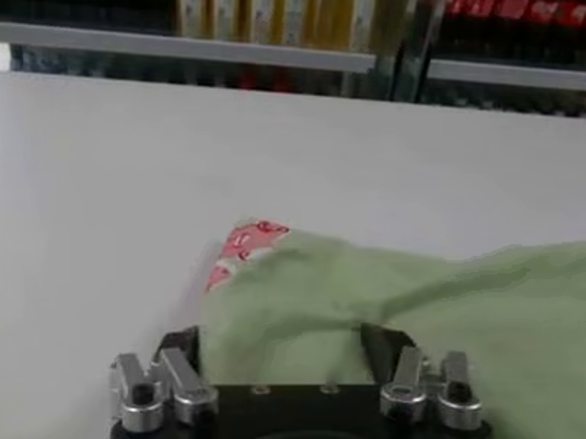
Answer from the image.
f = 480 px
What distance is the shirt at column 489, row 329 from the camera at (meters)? 0.256 meters
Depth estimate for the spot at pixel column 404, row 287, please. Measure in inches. 10.6 inches
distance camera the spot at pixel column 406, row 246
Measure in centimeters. 33.6 centimeters
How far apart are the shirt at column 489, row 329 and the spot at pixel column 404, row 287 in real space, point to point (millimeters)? 47 millimeters
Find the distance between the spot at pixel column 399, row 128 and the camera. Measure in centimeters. 51.4 centimeters
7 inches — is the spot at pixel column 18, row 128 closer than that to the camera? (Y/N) N
